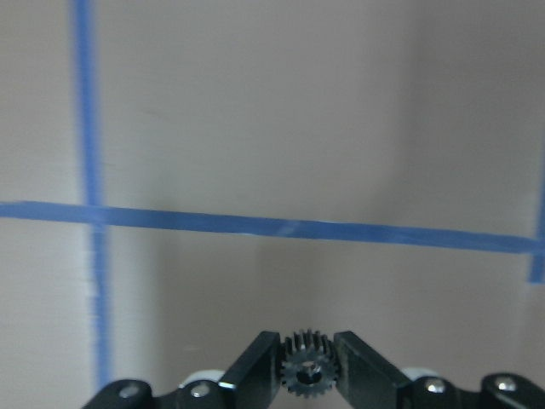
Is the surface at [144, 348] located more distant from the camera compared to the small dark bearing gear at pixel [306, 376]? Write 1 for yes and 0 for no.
1

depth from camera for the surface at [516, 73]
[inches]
8.2 inches

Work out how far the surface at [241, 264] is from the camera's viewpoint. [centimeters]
22.8 centimeters

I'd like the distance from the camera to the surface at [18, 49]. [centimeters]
20.7 centimeters

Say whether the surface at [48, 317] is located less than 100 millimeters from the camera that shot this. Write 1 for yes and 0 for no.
0

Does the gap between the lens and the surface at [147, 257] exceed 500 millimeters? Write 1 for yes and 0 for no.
0

